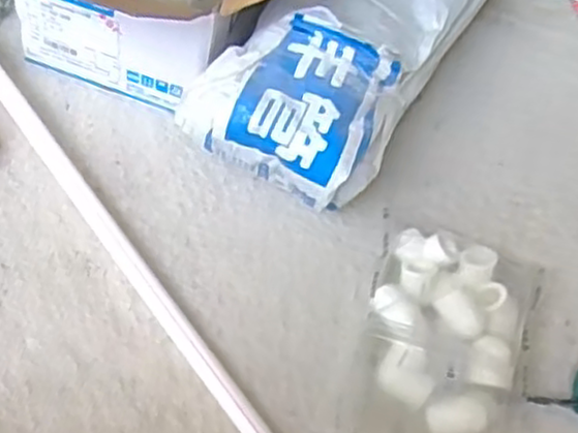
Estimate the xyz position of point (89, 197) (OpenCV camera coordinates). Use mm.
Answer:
(-185, -18, 683)

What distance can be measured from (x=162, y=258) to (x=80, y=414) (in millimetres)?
160

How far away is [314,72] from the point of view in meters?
0.645

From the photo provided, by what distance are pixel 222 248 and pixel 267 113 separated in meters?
0.140

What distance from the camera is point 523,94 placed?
2.756 feet

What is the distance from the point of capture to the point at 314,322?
66.2 cm

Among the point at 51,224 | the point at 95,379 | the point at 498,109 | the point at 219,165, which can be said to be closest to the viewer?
the point at 95,379

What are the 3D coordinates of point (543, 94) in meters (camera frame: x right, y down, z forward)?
(0.243, -0.120, 0.845)

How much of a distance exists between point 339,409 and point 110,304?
20.9cm

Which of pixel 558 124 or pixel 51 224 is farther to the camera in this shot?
pixel 558 124

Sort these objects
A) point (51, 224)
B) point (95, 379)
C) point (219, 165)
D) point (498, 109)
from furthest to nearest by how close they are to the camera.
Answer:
1. point (498, 109)
2. point (219, 165)
3. point (51, 224)
4. point (95, 379)

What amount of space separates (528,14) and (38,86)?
1.683 feet

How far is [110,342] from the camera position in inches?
24.43

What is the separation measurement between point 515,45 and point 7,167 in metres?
0.533

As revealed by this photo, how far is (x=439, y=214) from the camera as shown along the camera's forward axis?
29.53 inches

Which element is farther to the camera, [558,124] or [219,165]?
[558,124]

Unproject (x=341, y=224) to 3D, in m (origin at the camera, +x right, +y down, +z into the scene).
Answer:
(0.043, 0.009, 0.720)

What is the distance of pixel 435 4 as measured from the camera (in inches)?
28.58

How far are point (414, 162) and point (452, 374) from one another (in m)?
0.222

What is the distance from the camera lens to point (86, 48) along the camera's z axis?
2.341 ft

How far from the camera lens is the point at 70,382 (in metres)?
0.594

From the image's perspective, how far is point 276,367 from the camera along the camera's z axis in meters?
0.635
